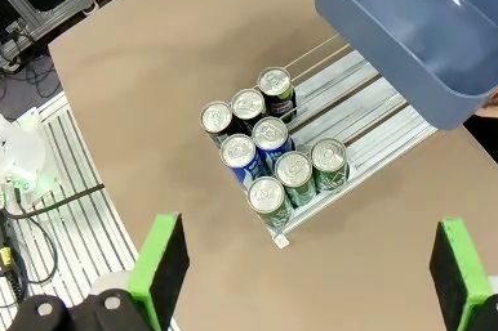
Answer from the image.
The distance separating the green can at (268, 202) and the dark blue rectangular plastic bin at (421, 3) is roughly 0.350 metres.
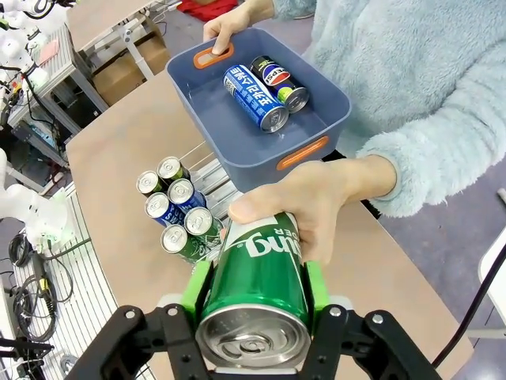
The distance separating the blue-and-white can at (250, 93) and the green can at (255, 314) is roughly 0.385 metres.
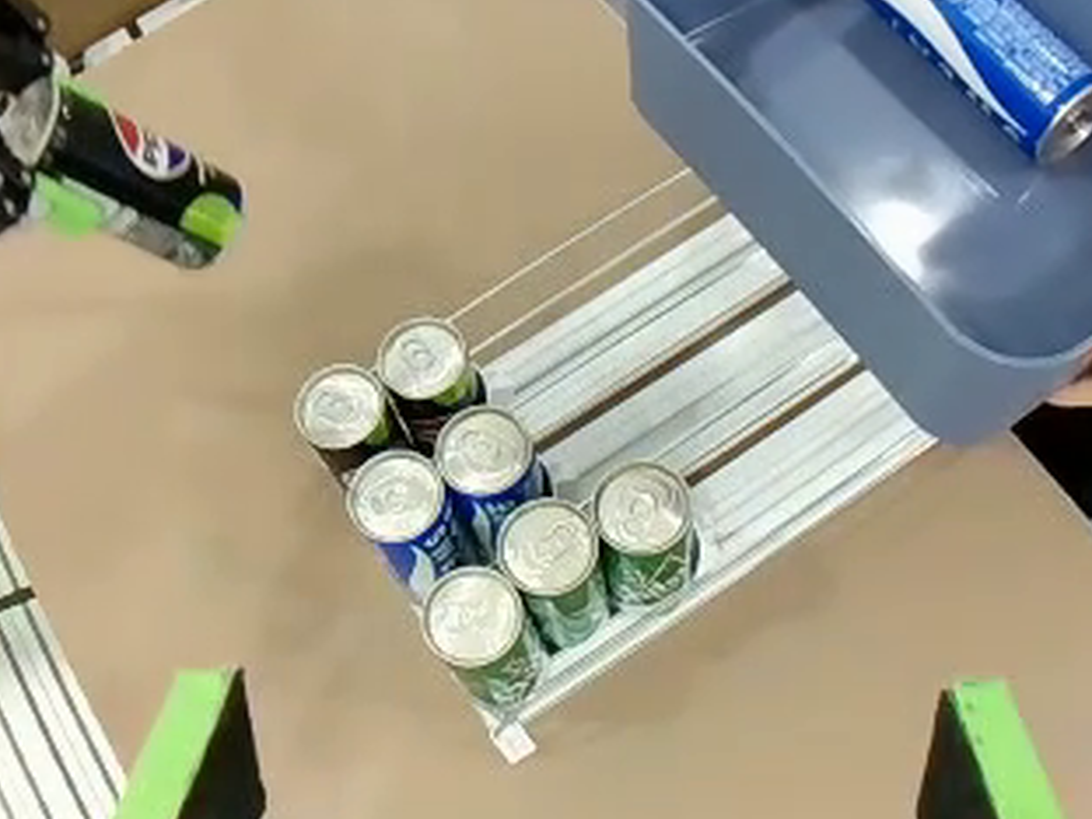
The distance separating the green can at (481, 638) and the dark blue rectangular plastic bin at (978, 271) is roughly 0.306 metres.
